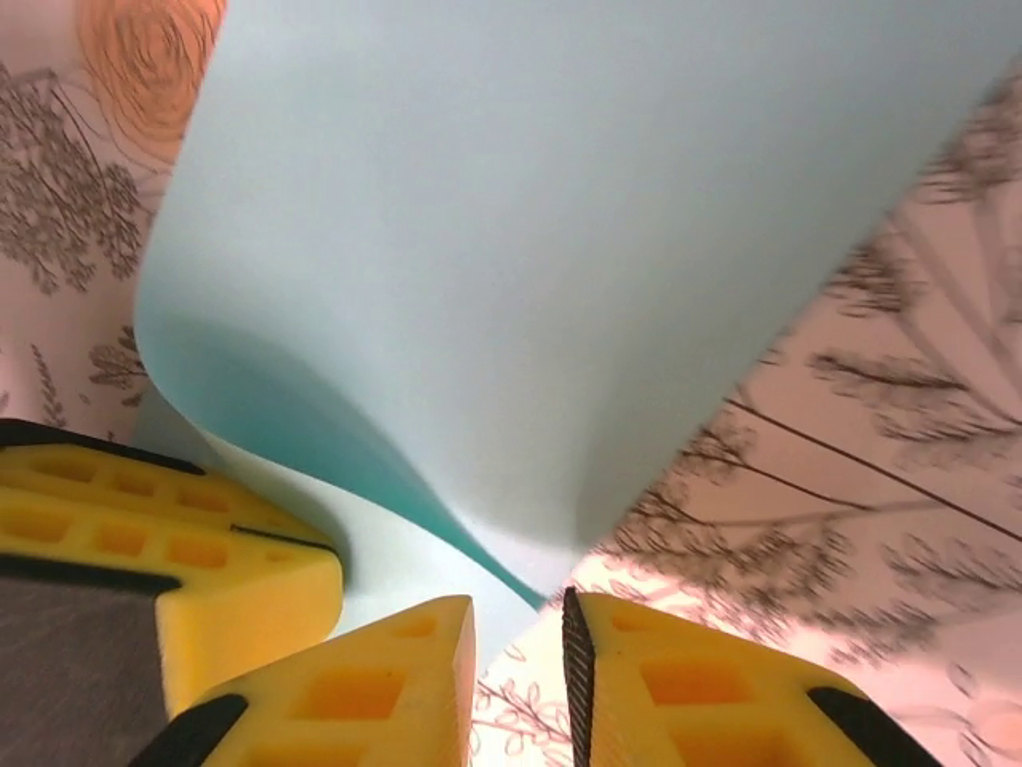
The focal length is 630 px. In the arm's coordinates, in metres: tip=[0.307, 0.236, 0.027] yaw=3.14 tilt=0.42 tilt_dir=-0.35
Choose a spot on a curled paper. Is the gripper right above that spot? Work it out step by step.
Curled paper: pixel (561, 238)
Going straight down, the gripper lands at: (561, 559)
Offset right in the picture ≈ 0.000 m
Offset up in the picture ≈ 0.055 m
Picture right, in the arm's axes = (cos(yaw), sin(yaw)) = (cos(3.14), sin(3.14)) = (-1.000, 0.002)
Picture up, in the arm's axes = (-sin(yaw), cos(yaw)) = (-0.002, -1.000)
Move = offset right × picture right + offset up × picture up = 0.000 × (-1.000, 0.002) + 0.055 × (-0.002, -1.000) = (0.000, -0.055) m
New position = tip + move = (0.307, 0.236) + (0.000, -0.055) = (0.307, 0.181) m
Length of the move = √(0.000² + (-0.055)²) = 0.055 m
Lined up (within 0.02 m)? 0.055 ≥ 0.02, so no
